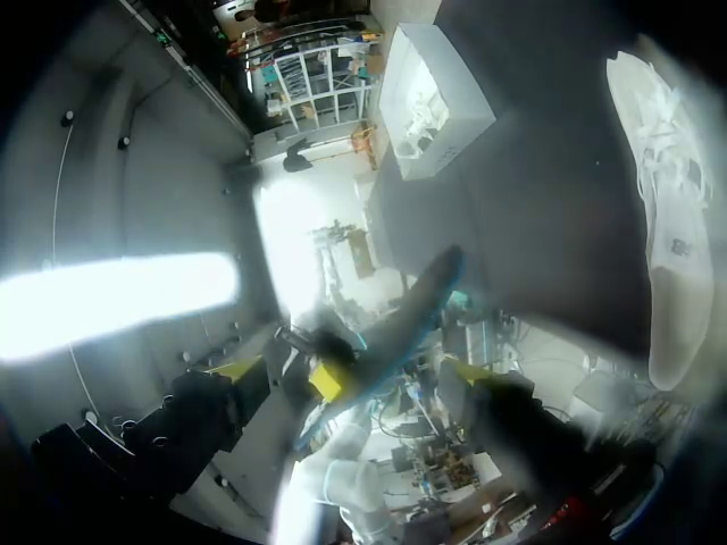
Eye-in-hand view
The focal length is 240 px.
Give me the range from the camera to the spot at pixel (207, 351).
Answer: 3.09m
Can you measure the spot at pixel (181, 211) to the spot at pixel (451, 229)?
Answer: 3.56m
Is it the spot at pixel (181, 211) or the spot at pixel (419, 172) that's farther from the camera?
Answer: The spot at pixel (181, 211)
What's the depth to the spot at pixel (451, 229)?
Answer: 0.67m
The spot at pixel (308, 92) vs the spot at pixel (392, 268): is the first one farther from the camera?
Answer: Yes
